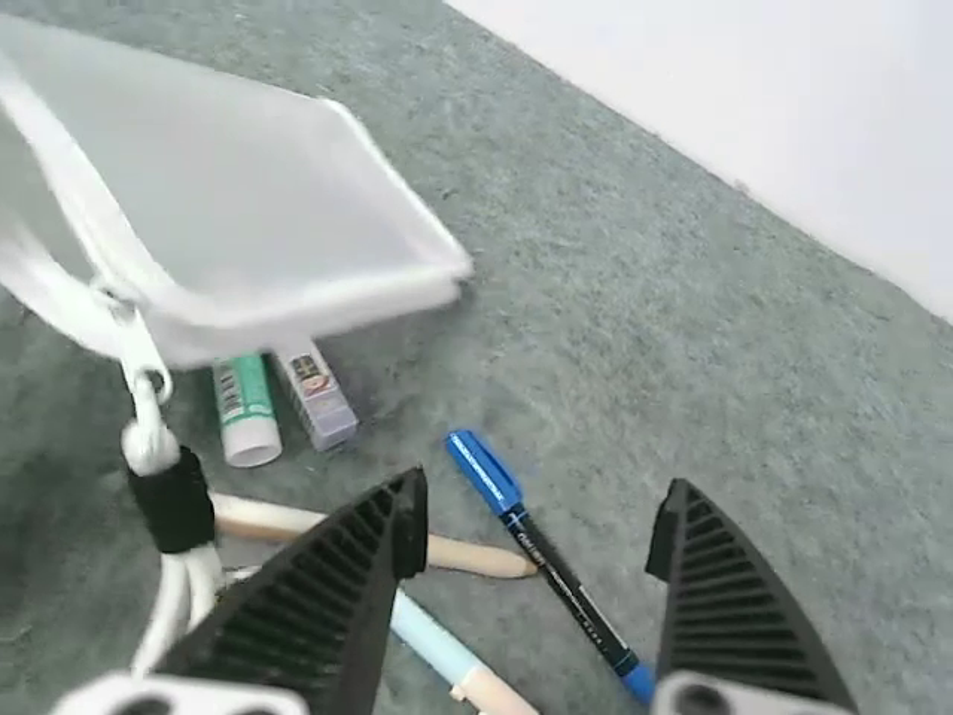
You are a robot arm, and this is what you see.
Give me a length estimate for the small grey tube.
Answer: about 4.4 cm
Before the grasp: does the small grey tube fit within a 3 cm grip aperture? Return a boolean.
Answer: true
I'd like to know the distance between the small grey tube seen at (316, 393) and the wooden stick seen at (474, 556).
Answer: about 9.0 cm
